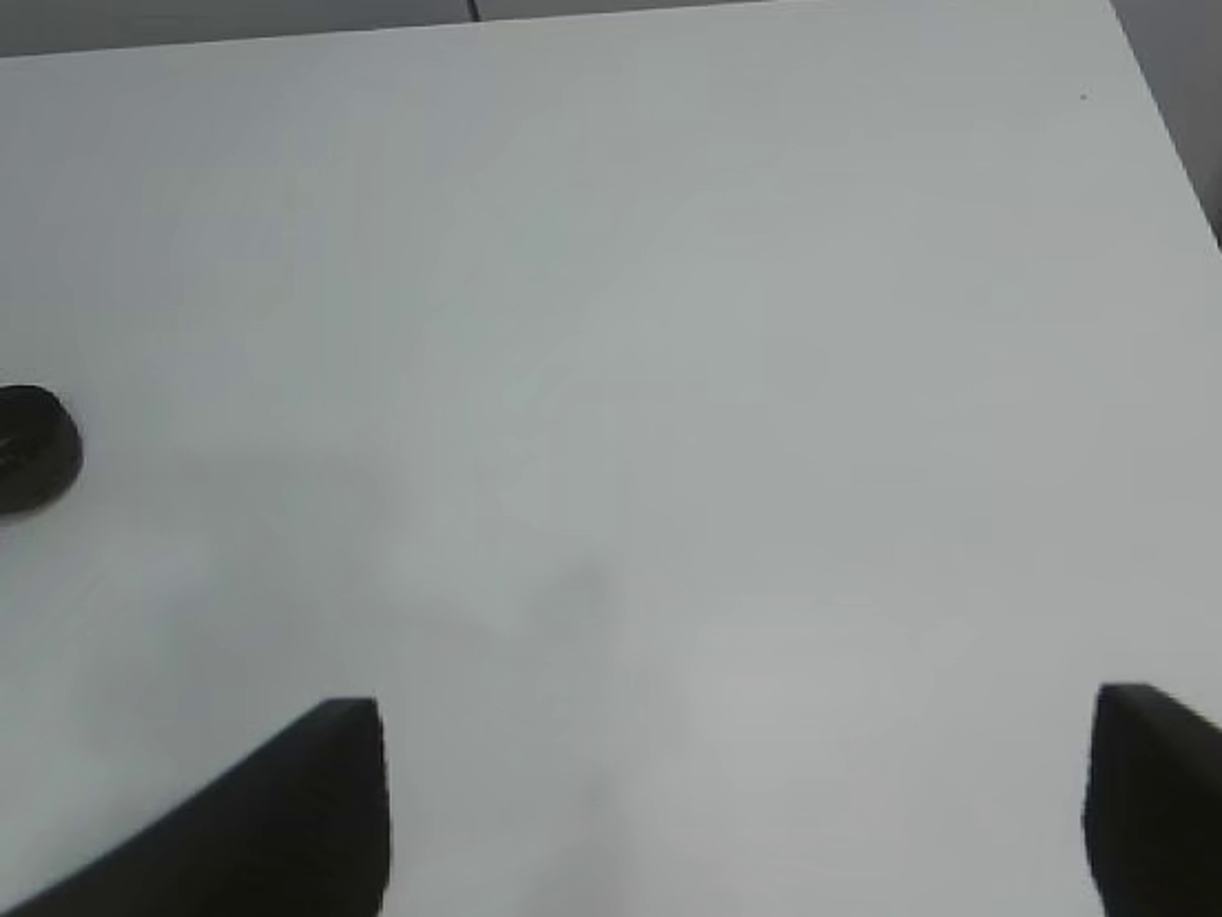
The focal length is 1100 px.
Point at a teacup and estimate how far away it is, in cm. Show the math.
Pixel: (34, 448)
Endpoints: (42, 388), (42, 508)
Span in pixels = 508 - 388 = 120 px
Physical span ≈ 4.5 cm
Depth = focal length * physical span / span in pixels = 1100 * 4.5 / 120 = 41.2 cm
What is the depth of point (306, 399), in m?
0.452
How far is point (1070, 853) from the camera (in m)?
0.345
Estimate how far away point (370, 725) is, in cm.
11.5
